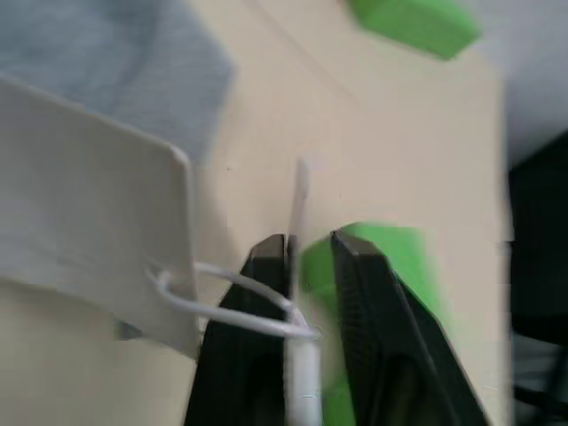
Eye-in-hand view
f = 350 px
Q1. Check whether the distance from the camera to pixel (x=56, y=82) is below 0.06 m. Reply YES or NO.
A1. NO

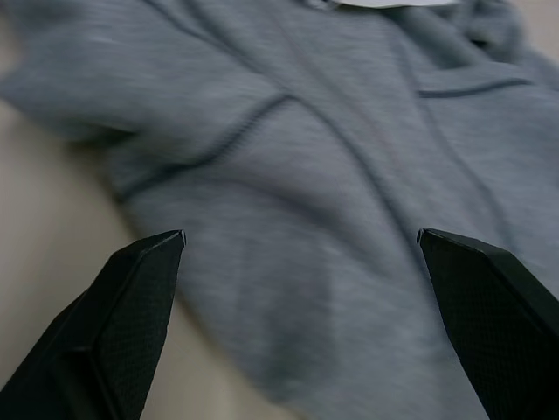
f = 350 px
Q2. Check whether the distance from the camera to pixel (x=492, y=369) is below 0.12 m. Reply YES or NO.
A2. YES

